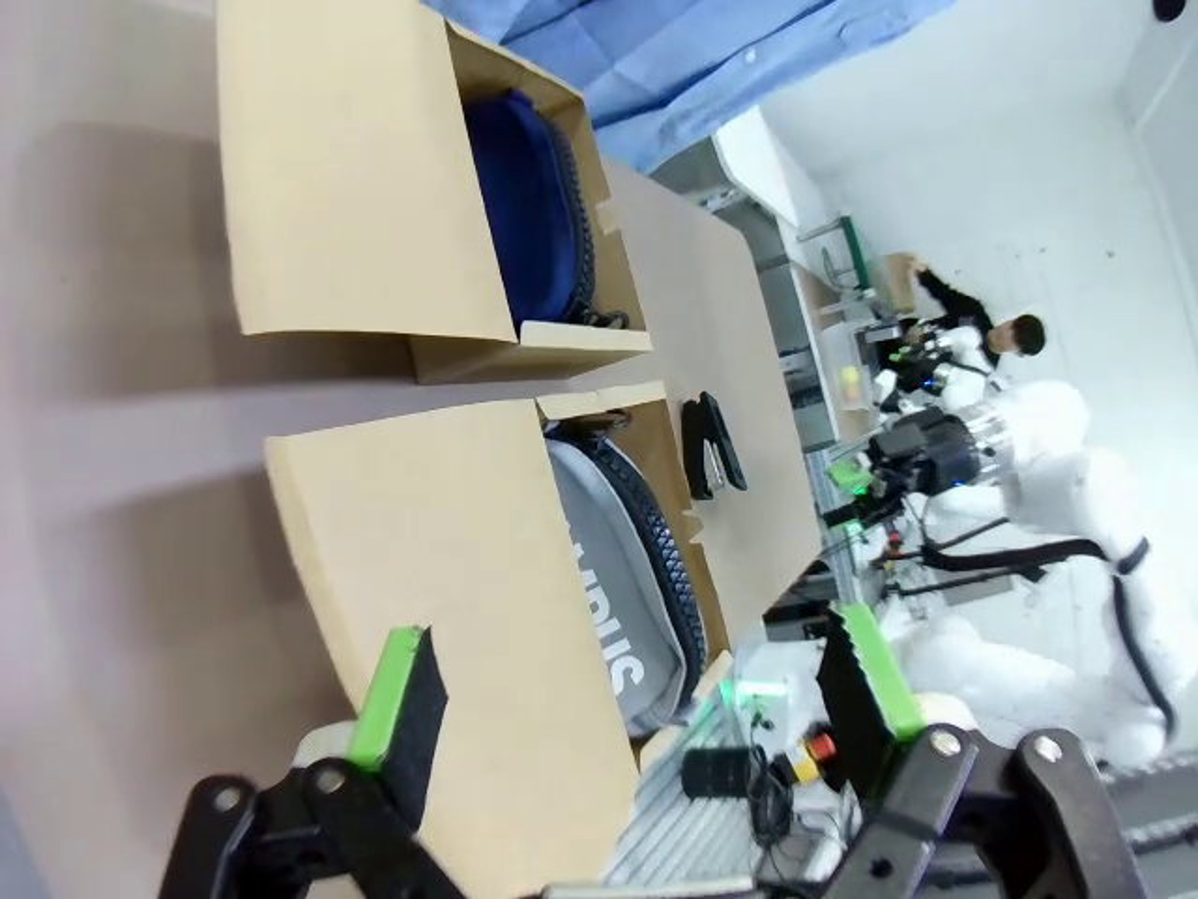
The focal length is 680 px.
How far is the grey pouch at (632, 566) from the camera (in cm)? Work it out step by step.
Physical size ≈ 19.7 cm
Endpoints: (595, 432), (675, 719)
Size in pixels = √((675 - 595)² + (719 - 432)²) = 298 px
Depth = focal length · physical size / size in pixels = 680 · 19.7 / 298 = 45.0 cm
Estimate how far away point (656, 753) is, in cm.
43.2
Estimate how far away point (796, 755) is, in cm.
108.0
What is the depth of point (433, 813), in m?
0.22
